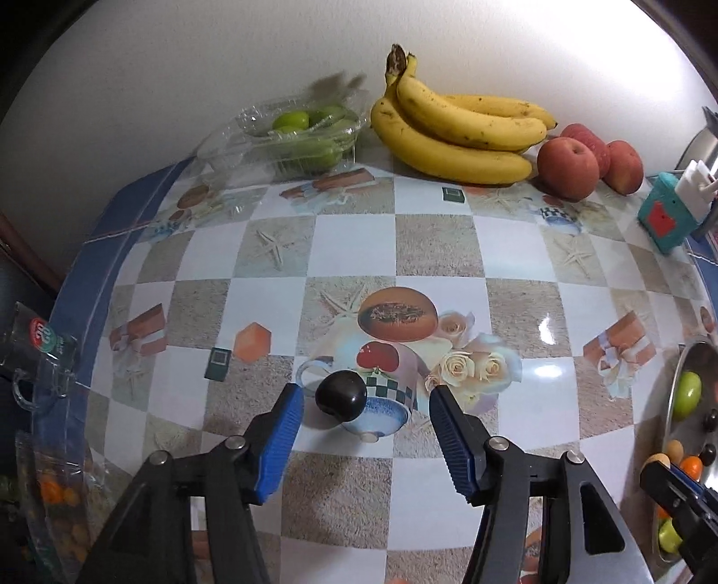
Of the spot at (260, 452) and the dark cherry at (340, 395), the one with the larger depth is the dark cherry at (340, 395).
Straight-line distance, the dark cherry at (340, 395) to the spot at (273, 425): 6.3cm.
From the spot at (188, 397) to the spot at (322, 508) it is 12.6cm.
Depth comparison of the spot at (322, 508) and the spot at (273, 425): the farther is the spot at (322, 508).
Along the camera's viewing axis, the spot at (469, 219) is 21.3cm out.
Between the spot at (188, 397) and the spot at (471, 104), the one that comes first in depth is the spot at (188, 397).
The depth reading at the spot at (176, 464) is 6.2cm.
